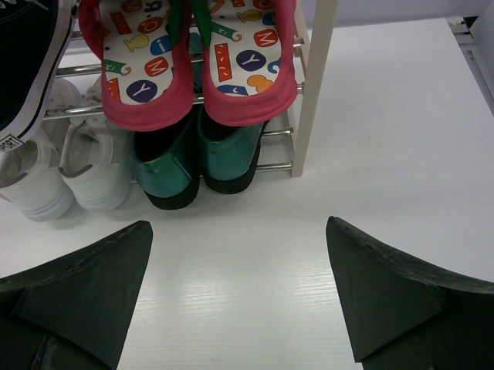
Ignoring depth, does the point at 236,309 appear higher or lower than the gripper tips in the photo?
Lower.

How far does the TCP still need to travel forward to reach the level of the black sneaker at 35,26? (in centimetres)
24

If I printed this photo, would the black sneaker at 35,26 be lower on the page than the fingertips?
No.

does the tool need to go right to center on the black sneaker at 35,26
No.

